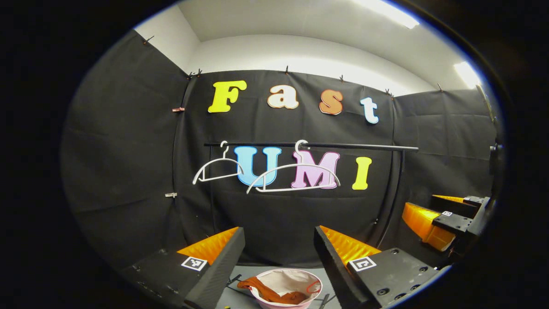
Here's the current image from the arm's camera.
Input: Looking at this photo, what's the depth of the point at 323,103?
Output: Its depth is about 107.8 centimetres.
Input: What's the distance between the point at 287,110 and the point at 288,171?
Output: I get 52.1 centimetres.
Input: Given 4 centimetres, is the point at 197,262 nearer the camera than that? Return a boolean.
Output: False
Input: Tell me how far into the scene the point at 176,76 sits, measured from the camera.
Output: About 89.3 centimetres from the camera.
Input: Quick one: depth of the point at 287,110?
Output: That's 108.9 centimetres.
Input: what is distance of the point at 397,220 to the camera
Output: It's 72.9 centimetres away.
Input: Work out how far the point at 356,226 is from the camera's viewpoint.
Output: 102.9 centimetres.
